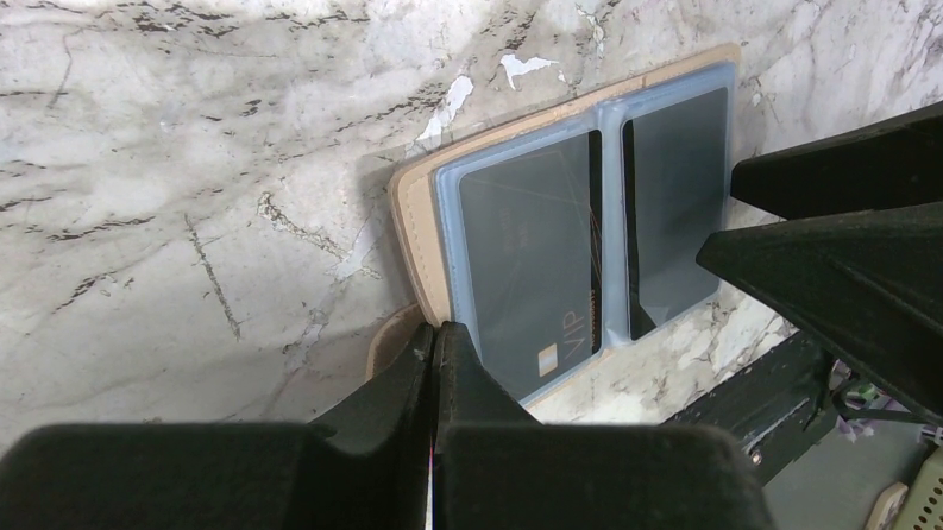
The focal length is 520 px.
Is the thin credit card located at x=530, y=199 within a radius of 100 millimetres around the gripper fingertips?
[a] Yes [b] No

a

